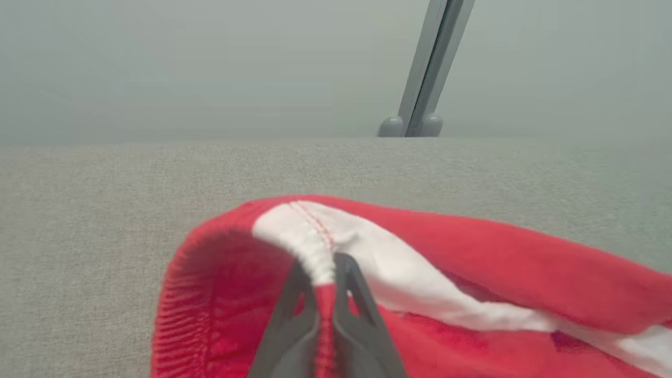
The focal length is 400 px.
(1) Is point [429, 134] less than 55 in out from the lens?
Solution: yes
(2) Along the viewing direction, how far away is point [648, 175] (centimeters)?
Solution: 37.8 cm
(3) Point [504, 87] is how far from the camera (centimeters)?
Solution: 71.6 cm
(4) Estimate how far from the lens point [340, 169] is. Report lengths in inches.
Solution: 12.2 in
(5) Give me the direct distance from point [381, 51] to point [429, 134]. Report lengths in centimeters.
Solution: 18.8 cm
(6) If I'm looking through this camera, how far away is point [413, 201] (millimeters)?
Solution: 283 mm
